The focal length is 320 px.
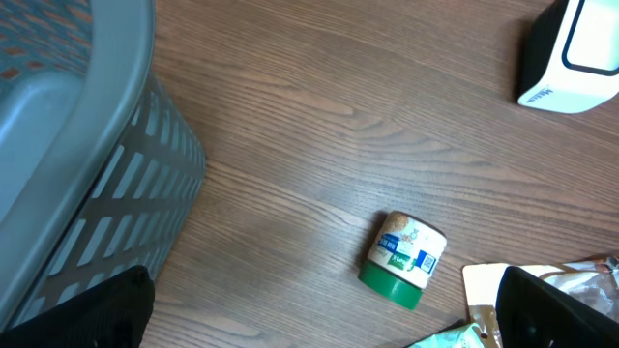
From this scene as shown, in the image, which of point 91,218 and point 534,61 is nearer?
point 91,218

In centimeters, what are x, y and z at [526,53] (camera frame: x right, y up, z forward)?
(27.6, 15.5, 39.7)

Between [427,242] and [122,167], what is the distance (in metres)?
0.268

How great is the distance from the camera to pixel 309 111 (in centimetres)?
38.7

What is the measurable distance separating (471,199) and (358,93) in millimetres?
192

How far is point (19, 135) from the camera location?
13.43 inches

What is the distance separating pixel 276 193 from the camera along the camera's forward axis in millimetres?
373

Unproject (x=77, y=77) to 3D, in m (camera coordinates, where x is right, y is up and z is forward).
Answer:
(-0.258, 0.107, 0.344)

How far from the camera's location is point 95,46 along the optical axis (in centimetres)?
10.0

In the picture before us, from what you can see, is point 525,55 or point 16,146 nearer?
point 16,146

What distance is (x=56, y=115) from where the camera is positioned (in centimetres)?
34.4

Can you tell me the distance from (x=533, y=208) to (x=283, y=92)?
0.343 metres

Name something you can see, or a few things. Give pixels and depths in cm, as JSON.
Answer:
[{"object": "grey slatted plastic basket", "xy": [87, 165], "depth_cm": 9.9}]

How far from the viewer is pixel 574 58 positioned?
1.114 feet

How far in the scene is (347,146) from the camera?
384 millimetres

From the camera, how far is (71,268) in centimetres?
14.4

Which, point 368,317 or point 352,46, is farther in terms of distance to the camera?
point 352,46

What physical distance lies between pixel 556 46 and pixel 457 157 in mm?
154
